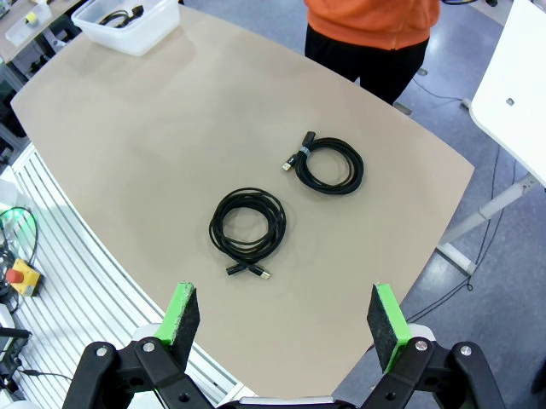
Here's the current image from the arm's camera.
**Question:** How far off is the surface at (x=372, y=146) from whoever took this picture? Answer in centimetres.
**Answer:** Close to 57.3 cm.

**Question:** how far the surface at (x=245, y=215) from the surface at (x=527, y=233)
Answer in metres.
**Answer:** Straight line: 1.763 m.

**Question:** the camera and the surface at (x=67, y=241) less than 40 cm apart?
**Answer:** No

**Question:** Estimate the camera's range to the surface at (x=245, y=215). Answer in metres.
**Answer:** Roughly 0.537 m from the viewpoint.

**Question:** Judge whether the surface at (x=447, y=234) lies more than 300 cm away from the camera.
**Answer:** No

